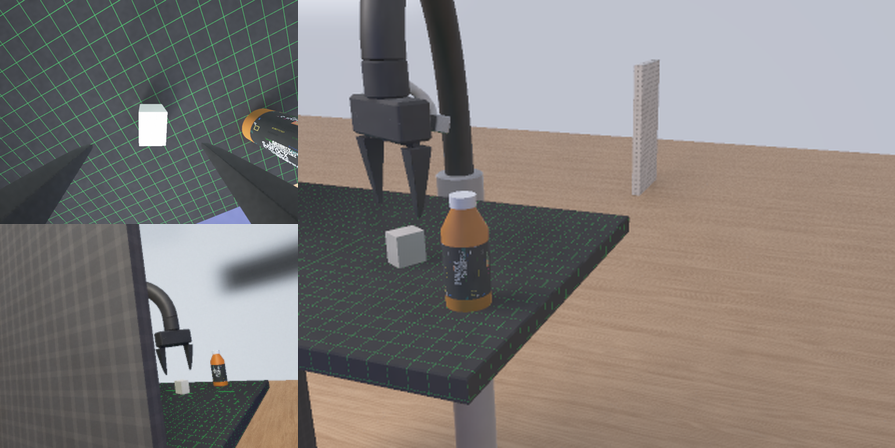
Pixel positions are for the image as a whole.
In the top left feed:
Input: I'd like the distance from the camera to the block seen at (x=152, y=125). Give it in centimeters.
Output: Roughly 13.4 centimeters.
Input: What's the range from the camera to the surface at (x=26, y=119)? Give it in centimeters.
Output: Roughly 17.1 centimeters.
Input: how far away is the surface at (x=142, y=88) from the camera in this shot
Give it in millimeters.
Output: Roughly 166 millimeters.
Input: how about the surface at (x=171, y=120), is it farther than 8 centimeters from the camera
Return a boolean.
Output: True
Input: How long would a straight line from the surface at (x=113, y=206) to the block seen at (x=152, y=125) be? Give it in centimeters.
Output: Roughly 19.3 centimeters.
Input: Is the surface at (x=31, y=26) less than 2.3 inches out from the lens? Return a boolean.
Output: False
